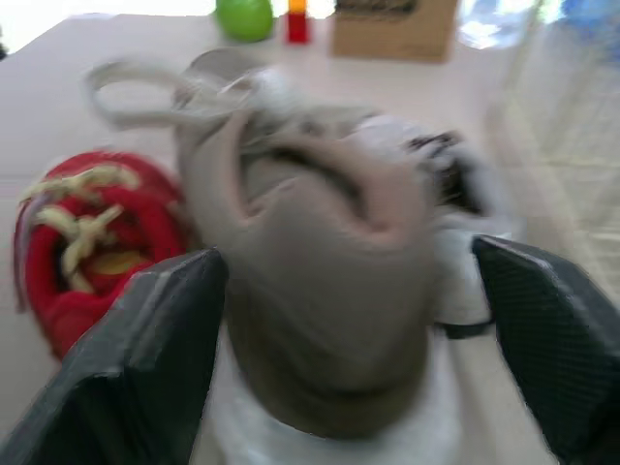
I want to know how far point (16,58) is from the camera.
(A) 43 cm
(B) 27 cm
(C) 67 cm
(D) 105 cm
(A) 43 cm

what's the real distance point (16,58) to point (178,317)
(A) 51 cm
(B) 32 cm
(A) 51 cm

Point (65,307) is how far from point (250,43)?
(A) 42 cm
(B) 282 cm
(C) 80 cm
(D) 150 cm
(A) 42 cm

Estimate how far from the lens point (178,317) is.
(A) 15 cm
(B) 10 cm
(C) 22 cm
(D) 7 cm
(D) 7 cm

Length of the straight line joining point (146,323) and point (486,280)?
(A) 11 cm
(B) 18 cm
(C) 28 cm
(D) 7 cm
(D) 7 cm

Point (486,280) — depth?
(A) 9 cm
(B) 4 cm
(A) 9 cm

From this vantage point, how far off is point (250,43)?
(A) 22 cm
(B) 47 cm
(B) 47 cm

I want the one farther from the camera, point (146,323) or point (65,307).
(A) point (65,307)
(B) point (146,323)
(A) point (65,307)

